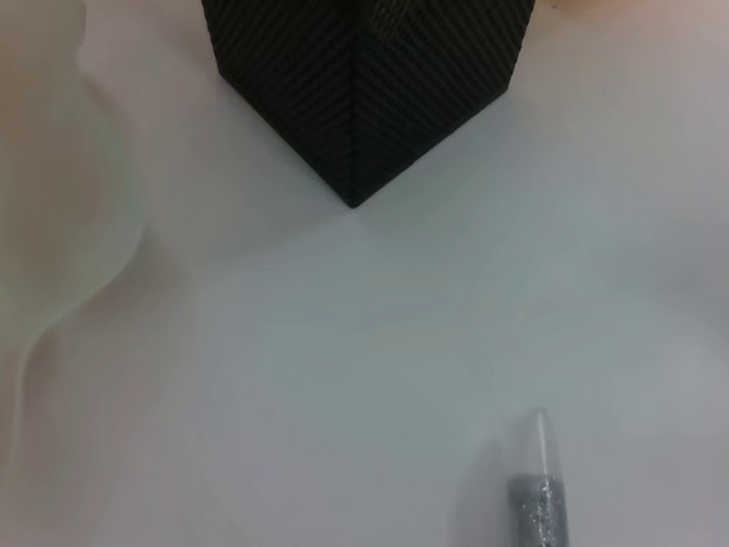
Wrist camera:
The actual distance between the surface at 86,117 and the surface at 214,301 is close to 64 millimeters.
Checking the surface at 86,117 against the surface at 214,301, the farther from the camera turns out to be the surface at 214,301.
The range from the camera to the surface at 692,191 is 251 millimeters.
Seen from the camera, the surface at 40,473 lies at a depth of 214 millimeters.
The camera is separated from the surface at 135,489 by 213 millimeters.
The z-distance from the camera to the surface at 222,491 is 213 millimeters.
